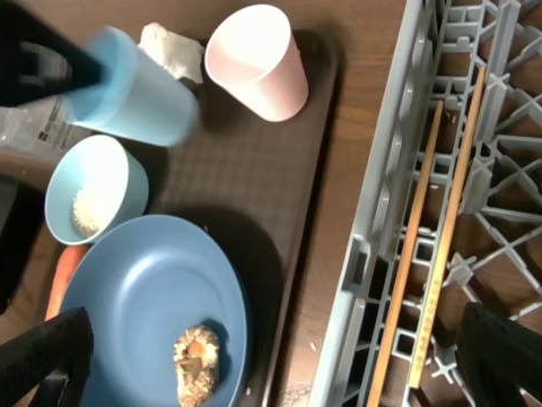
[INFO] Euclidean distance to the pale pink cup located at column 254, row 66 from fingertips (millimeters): 289
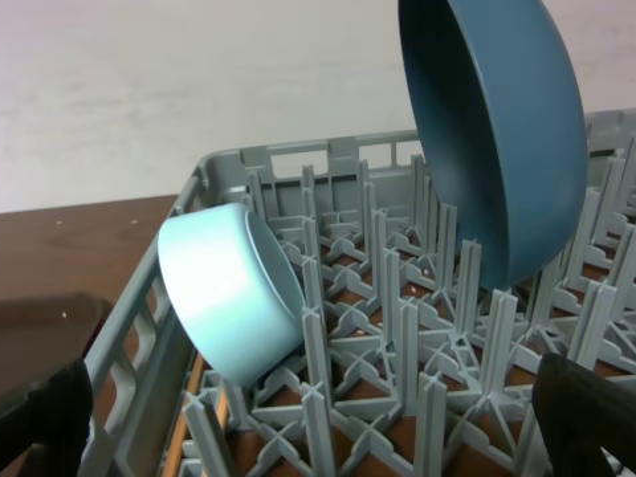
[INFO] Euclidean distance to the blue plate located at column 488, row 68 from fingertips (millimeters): 143
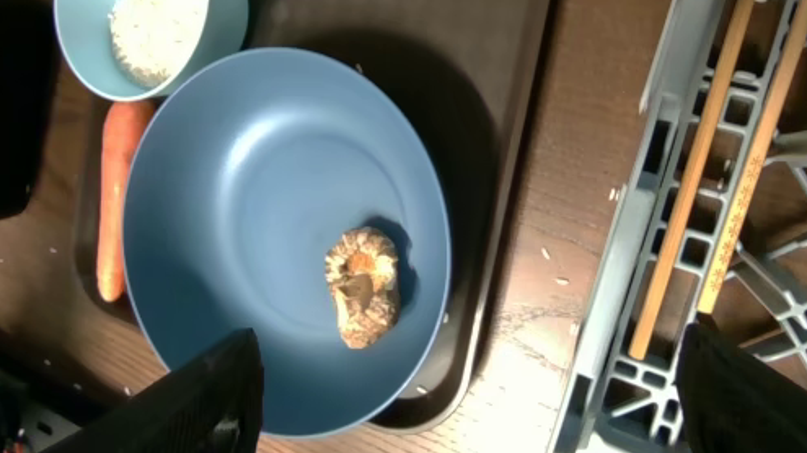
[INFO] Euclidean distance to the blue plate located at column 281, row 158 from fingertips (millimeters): 256
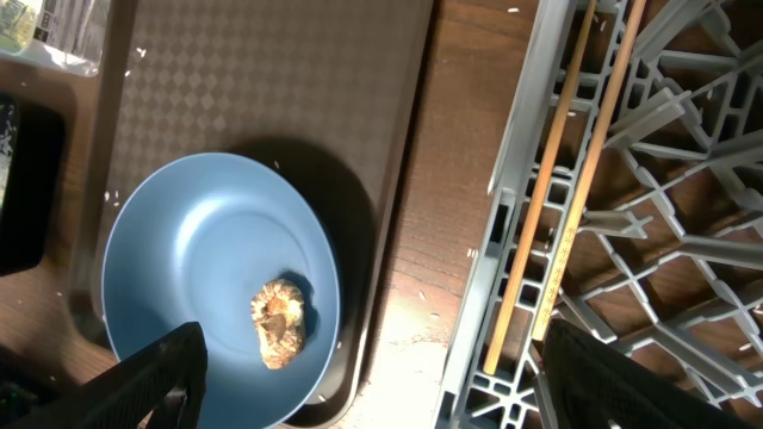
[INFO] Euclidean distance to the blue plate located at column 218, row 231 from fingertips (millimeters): 263
